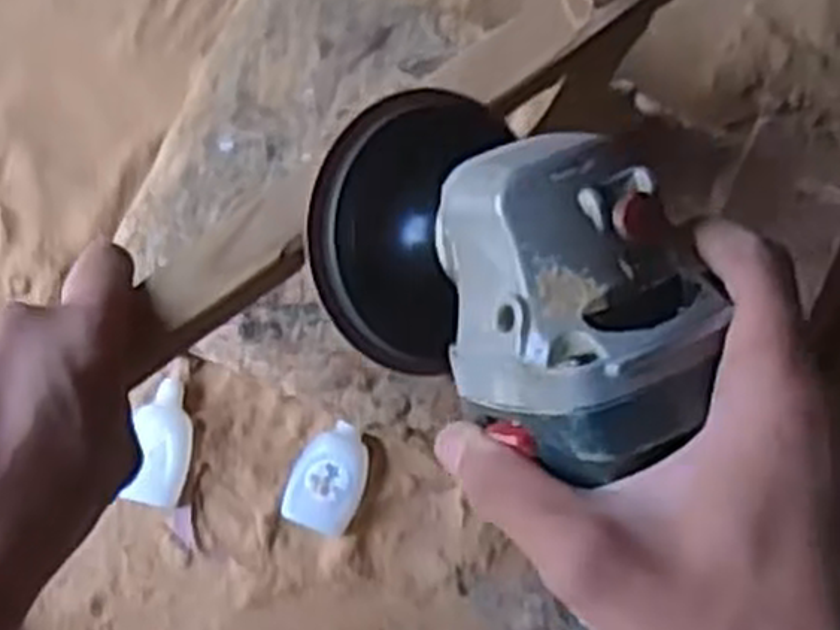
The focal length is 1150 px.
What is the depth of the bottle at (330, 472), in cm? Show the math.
Opposite edges: (351, 424), (308, 532)
Actual span ≈ 7.2 cm
Span in the image = sqrt((351 - 308)^2 + (532 - 424)^2) = 116 px
Distance = focal length * actual span / span in the image = 1150 * 7.2 / 116 = 71.4 cm
